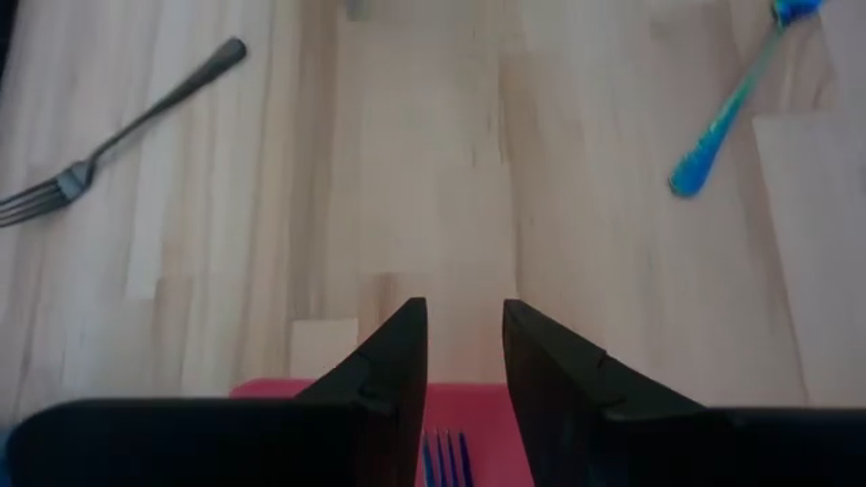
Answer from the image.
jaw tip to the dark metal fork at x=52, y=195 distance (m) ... 0.349
